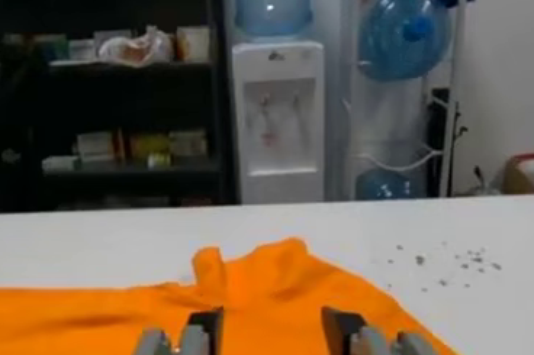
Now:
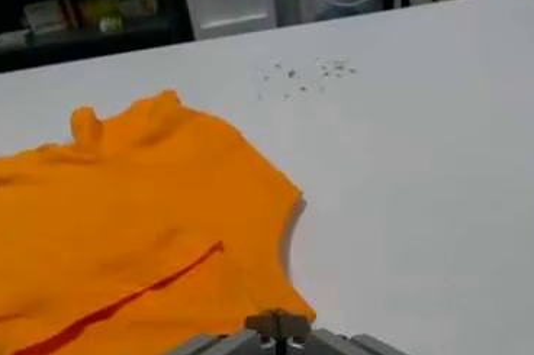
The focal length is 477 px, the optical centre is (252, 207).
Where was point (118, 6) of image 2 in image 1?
[168, 144]
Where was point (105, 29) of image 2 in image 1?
[152, 165]
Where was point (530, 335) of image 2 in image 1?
out of view
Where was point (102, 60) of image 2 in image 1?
[185, 212]
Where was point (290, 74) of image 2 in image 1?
[420, 261]
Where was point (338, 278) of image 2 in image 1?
out of view
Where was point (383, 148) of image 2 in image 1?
out of view
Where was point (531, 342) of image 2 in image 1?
out of view
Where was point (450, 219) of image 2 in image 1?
out of view
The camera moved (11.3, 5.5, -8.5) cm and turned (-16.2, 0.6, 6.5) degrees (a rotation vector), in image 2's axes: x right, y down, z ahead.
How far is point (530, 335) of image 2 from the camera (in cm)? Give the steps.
Same point in image 1: out of view, so can't triangulate
Depth ≈ 26.3 cm
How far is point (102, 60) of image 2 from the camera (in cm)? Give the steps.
Same point in image 1: (185, 212)
Lens distortion: small
Corrected for the turn = (185, 212) rotated by (16.2, -0.6, -6.5) degrees = (171, 82)
Disparity in x = 171 − 102 = 69 px
Pixels from centre = 171 − 252 = -81 px
Depth = (focal length × move right − pixels from centre × move ahead) / disparity = (477 × 11.3 − (-81) × (-8.5)) / 69 = (5390.1 − 688.5) / 69 = 4701.6 / 69 = 68.1 cm
